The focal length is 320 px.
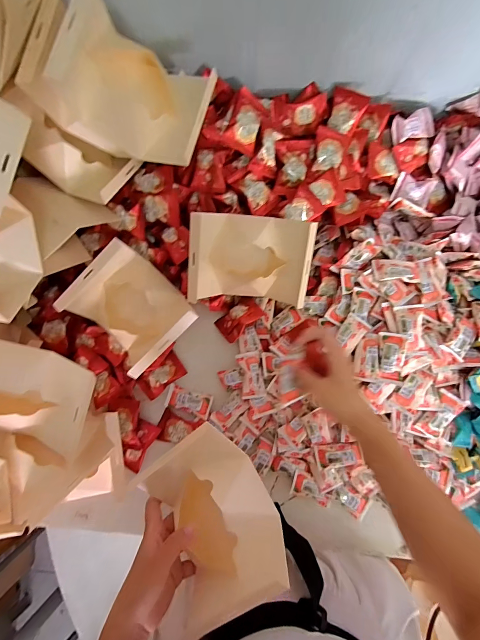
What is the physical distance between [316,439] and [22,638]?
88.7 cm

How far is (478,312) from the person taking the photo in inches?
18.66

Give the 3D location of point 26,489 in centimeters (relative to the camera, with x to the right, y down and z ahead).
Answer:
(-28.9, 23.0, 43.0)

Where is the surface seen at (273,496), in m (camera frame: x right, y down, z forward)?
(0.055, 0.288, 0.518)

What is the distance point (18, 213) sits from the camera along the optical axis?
372 millimetres

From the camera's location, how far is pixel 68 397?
427 mm

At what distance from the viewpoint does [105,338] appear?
51.2 cm

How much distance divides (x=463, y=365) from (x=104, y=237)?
1.898ft

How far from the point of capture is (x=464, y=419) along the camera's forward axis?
0.482 m

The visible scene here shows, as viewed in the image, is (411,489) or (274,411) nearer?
(411,489)

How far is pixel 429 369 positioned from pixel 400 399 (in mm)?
64

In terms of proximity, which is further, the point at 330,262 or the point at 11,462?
the point at 330,262

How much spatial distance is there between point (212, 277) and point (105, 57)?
28.8 centimetres

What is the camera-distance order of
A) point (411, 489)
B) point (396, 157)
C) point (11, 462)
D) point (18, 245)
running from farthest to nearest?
1. point (396, 157)
2. point (11, 462)
3. point (18, 245)
4. point (411, 489)

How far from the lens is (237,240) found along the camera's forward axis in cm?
48.4

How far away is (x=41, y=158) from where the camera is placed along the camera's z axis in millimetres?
421

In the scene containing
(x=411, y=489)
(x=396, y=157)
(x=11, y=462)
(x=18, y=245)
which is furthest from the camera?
(x=396, y=157)

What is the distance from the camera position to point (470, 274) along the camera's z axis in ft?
1.629

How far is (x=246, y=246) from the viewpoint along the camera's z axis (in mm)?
494

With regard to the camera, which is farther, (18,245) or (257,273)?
(257,273)

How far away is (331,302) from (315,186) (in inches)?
7.26

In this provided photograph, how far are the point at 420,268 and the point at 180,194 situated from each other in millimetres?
380

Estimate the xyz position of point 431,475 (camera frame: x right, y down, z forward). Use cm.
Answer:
(30.2, 24.5, 49.9)
